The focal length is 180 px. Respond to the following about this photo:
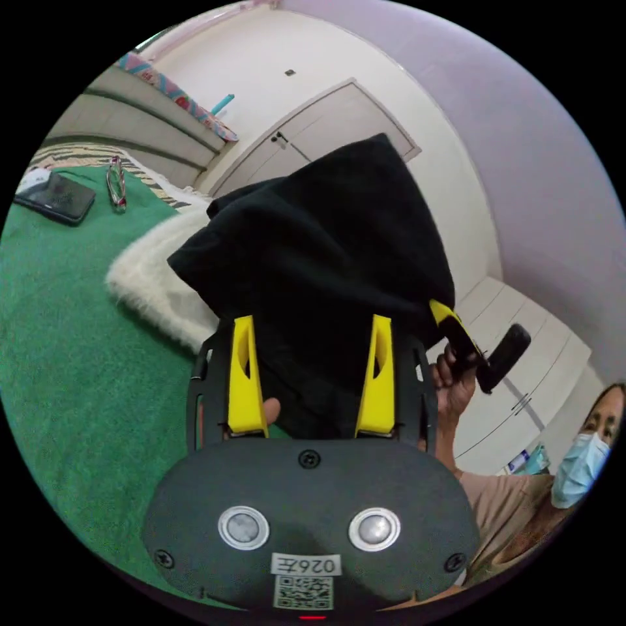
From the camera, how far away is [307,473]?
0.139ft
